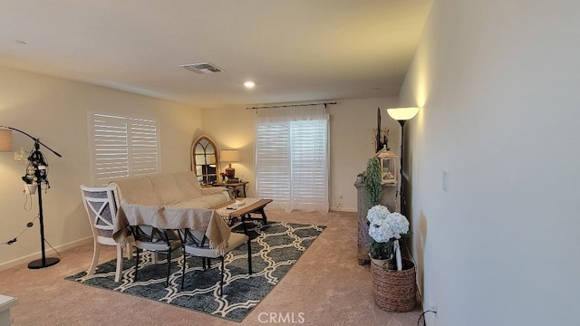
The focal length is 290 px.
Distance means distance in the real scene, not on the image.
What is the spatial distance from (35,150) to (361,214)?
13.5 feet

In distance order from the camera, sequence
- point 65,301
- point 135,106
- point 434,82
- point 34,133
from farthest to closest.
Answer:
point 135,106 > point 34,133 > point 65,301 > point 434,82

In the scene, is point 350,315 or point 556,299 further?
point 350,315

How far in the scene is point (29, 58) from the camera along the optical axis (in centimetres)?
310

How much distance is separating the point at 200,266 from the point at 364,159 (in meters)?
3.95

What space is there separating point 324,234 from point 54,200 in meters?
3.90

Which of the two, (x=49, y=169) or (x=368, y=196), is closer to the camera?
(x=368, y=196)

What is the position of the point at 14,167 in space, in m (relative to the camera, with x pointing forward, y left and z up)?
(3.55, 3.43, -0.05)

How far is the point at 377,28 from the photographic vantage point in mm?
2447

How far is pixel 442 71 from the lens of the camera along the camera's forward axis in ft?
5.74

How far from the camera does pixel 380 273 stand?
2400 millimetres

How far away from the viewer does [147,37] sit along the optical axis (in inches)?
100

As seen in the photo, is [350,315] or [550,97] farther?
[350,315]

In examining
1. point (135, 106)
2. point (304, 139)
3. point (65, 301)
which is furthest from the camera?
point (304, 139)

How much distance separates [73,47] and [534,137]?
11.7 ft

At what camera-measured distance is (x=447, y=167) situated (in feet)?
5.41

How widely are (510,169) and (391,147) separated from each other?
203 inches

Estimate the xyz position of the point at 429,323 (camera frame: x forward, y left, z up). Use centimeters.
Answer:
(212, -103, -120)

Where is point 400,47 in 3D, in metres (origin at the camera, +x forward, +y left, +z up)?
(2.93, -1.13, 1.19)

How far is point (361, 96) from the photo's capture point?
566 centimetres

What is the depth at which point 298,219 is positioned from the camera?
5.60 metres

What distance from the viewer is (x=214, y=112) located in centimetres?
696

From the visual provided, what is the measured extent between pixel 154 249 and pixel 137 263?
0.29m
